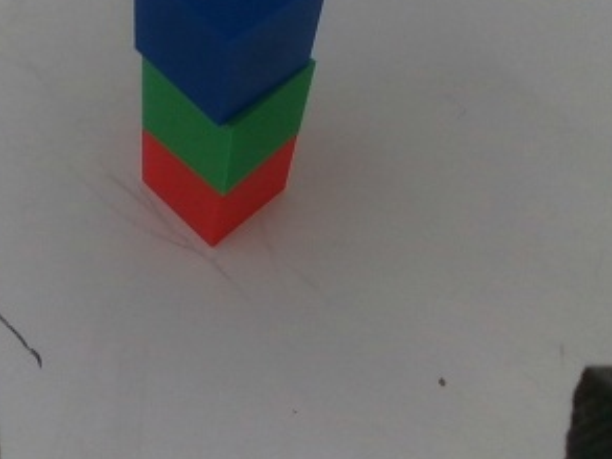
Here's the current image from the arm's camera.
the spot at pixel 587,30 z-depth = 53.8 cm
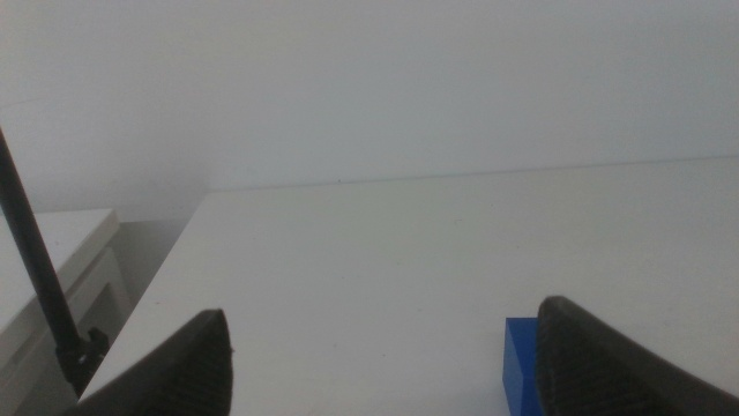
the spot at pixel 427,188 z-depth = 61.0 cm
